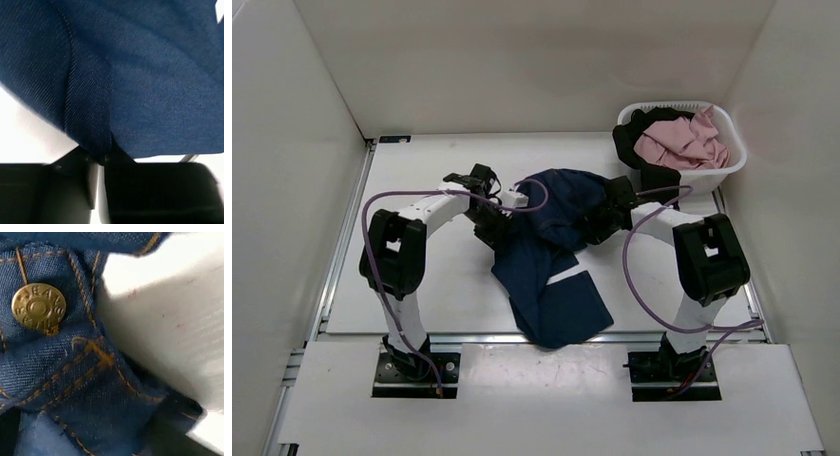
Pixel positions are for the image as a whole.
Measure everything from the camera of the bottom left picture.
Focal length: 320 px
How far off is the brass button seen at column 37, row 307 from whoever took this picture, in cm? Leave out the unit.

12.0

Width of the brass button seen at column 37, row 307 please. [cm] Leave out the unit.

2.0

